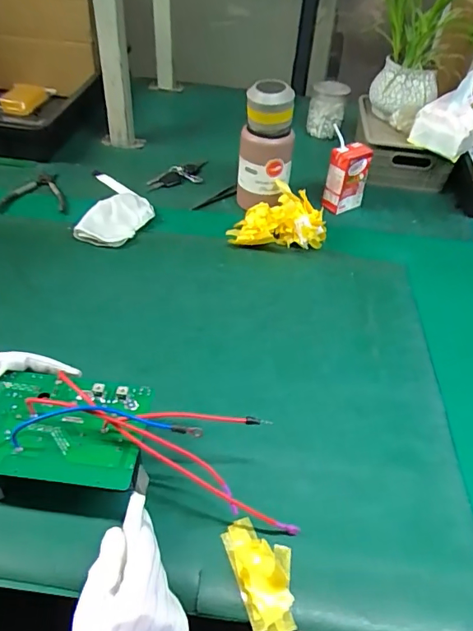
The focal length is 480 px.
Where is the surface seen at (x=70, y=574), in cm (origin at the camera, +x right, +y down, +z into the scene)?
(-13.8, 21.6, 40.0)

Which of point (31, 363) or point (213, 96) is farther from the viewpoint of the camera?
point (213, 96)

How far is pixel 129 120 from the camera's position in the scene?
34.96 inches

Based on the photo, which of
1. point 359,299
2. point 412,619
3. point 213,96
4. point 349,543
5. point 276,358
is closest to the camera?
point 412,619

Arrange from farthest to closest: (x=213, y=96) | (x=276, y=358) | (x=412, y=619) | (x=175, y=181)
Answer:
(x=213, y=96)
(x=175, y=181)
(x=276, y=358)
(x=412, y=619)

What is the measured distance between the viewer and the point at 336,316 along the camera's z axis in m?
0.65

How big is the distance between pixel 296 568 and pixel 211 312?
1.082 ft

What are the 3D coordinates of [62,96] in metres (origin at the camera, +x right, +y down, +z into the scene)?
(-0.375, -0.474, 1.023)

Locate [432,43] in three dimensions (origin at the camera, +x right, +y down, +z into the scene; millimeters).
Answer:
(345, -479, 829)

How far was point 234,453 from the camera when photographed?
486 millimetres

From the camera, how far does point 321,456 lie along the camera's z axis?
499mm

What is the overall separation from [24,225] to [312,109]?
62.9 cm

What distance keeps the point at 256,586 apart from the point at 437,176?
2.460 ft

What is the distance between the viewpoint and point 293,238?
0.72 metres

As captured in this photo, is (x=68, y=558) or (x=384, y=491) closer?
(x=68, y=558)

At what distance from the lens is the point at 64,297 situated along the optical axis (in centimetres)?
66.5

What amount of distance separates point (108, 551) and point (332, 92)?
0.89 meters

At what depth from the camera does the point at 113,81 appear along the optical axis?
0.82 m

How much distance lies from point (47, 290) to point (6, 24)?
0.64 meters

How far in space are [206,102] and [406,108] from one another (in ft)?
1.39

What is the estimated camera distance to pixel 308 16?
1.12 metres

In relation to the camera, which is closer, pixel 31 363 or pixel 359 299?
pixel 31 363

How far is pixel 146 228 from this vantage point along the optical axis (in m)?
0.75
